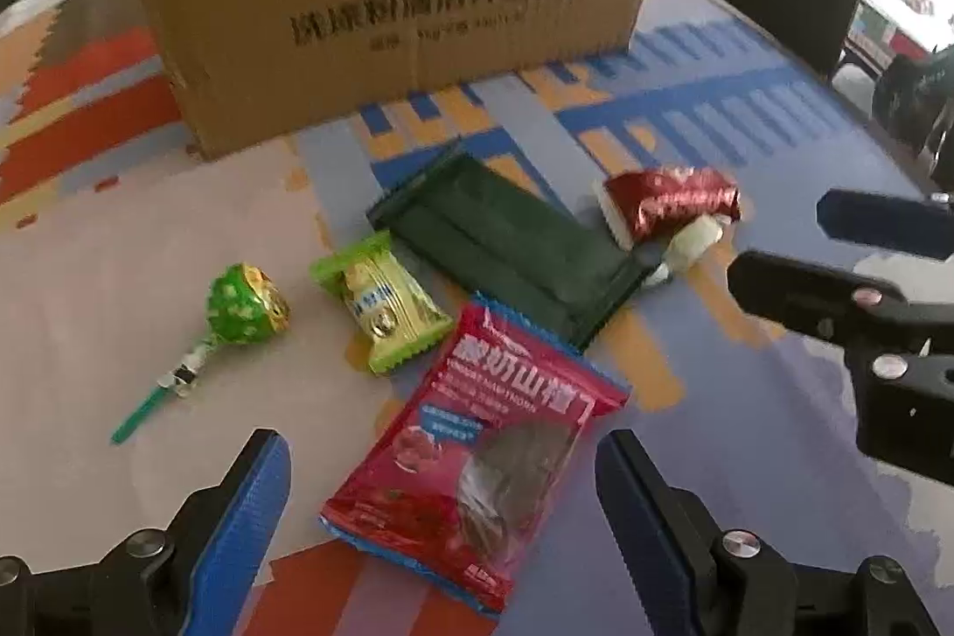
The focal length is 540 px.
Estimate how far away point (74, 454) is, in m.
0.149
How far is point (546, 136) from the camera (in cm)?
22.6
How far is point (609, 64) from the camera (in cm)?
25.9
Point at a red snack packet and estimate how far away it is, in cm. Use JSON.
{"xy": [450, 496], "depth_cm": 13.1}
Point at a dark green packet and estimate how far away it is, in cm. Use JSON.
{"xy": [484, 231], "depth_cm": 18.4}
